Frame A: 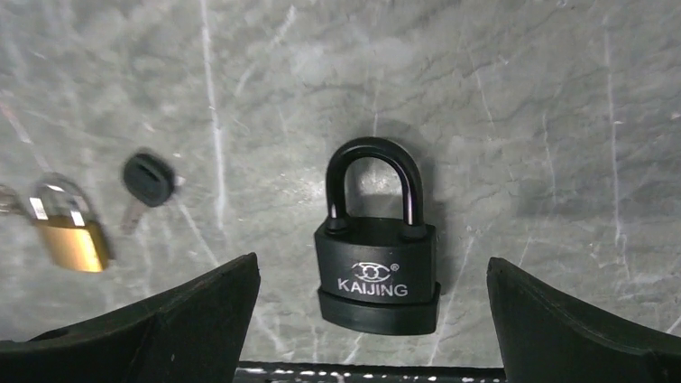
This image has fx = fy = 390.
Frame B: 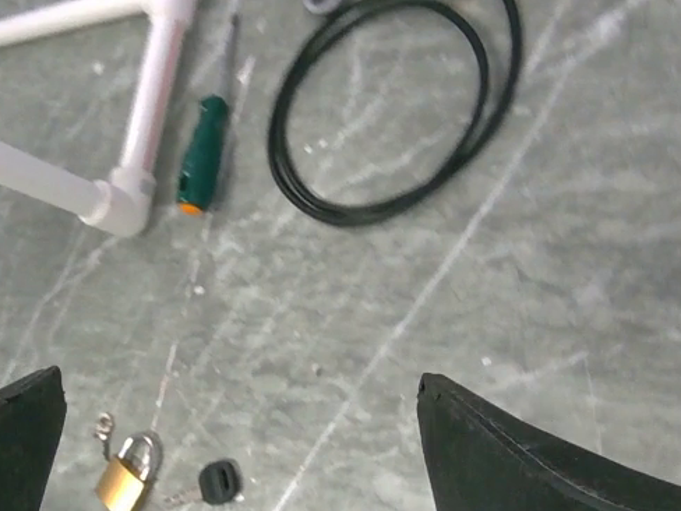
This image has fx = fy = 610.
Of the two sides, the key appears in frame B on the left.
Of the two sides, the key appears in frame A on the left.
